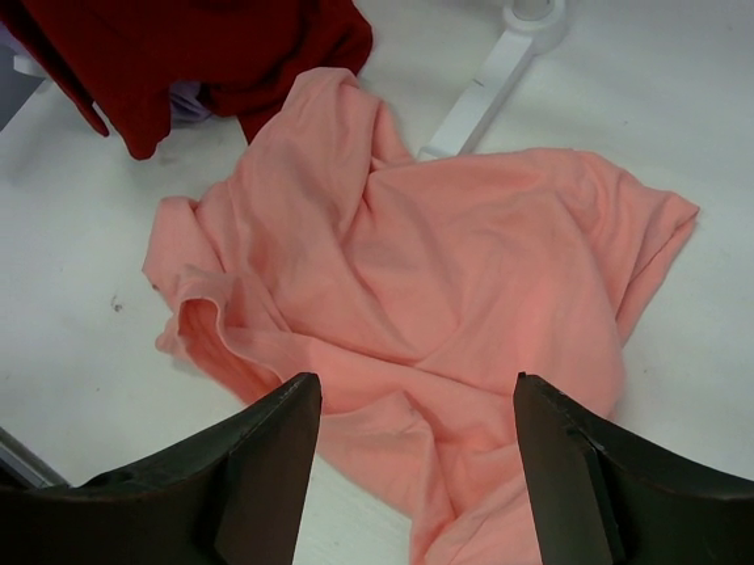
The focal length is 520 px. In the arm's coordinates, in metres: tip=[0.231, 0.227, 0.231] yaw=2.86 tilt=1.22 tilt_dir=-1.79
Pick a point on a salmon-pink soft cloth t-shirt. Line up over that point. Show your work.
Salmon-pink soft cloth t-shirt: at (365, 268)
Where the gripper would land: (478, 452)
Error right in the picture ≈ -0.079 m
Error up in the picture ≈ 0.137 m
Picture right, in the arm's axes = (cos(yaw), sin(yaw)) = (cos(2.86), sin(2.86)) = (-0.961, 0.278)
Picture up, in the arm's axes = (-sin(yaw), cos(yaw)) = (-0.278, -0.961)
Move = error right × picture right + error up × picture up = -0.079 × (-0.961, 0.278) + 0.137 × (-0.278, -0.961) = (0.038, -0.154) m
New position = tip + move = (0.231, 0.227) + (0.038, -0.154) = (0.269, 0.073) m
Length of the move = √(0.038² + (-0.154)²) = 0.159 m
Lined up before the move (within 0.02 m)? 0.159 ≥ 0.02, so no
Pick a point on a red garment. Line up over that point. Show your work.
Red garment: at (114, 53)
Where the gripper would land: (478, 452)
Error right in the picture ≈ -0.262 m
Error up in the picture ≈ 0.299 m
Picture right, in the arm's axes = (cos(yaw), sin(yaw)) = (cos(2.86), sin(2.86)) = (-0.961, 0.278)
Picture up, in the arm's axes = (-sin(yaw), cos(yaw)) = (-0.278, -0.961)
Move = error right × picture right + error up × picture up = -0.262 × (-0.961, 0.278) + 0.299 × (-0.278, -0.961) = (0.169, -0.360) m
New position = tip + move = (0.231, 0.227) + (0.169, -0.360) = (0.400, -0.133) m
Length of the move = √(0.169² + (-0.360)²) = 0.398 m
Lined up before the move (within 0.02 m)? 0.398 ≥ 0.02, so no
